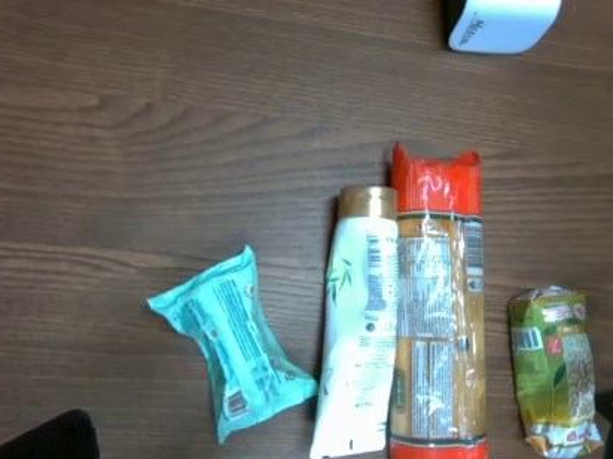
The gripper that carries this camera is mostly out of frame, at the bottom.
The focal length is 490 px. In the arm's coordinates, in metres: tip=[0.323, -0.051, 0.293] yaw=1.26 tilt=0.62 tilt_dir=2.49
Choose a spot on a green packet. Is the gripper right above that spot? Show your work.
Green packet: at (210, 309)
Spot straight below the gripper: (254, 356)
Error right in the picture ≈ -0.032 m
Error up in the picture ≈ 0.035 m
Picture right, in the arm's axes = (cos(yaw), sin(yaw)) = (cos(1.26), sin(1.26)) = (0.306, 0.952)
Picture up, in the arm's axes = (-sin(yaw), cos(yaw)) = (-0.952, 0.306)
Move = error right × picture right + error up × picture up = -0.032 × (0.306, 0.952) + 0.035 × (-0.952, 0.306) = (-0.043, -0.020) m
Target = tip + move = (0.323, -0.051) + (-0.043, -0.020) = (0.280, -0.071) m
Distance to move = √((-0.043)² + (-0.020)²) = 0.047 m
Lined up (within 0.02 m)? 0.047 ≥ 0.02, so no
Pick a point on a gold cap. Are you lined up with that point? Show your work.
Gold cap: at (365, 201)
Spot straight below the gripper: (254, 356)
Error right in the picture ≈ 0.080 m
Error up in the picture ≈ 0.120 m
Picture right, in the arm's axes = (cos(yaw), sin(yaw)) = (cos(1.26), sin(1.26)) = (0.306, 0.952)
Picture up, in the arm's axes = (-sin(yaw), cos(yaw)) = (-0.952, 0.306)
Move = error right × picture right + error up × picture up = 0.080 × (0.306, 0.952) + 0.120 × (-0.952, 0.306) = (-0.090, 0.113) m
Target = tip + move = (0.323, -0.051) + (-0.090, 0.113) = (0.233, 0.062) m
Distance to move = √((-0.090)² + 0.113²) = 0.144 m
Lined up (within 0.02 m)? 0.144 ≥ 0.02, so no
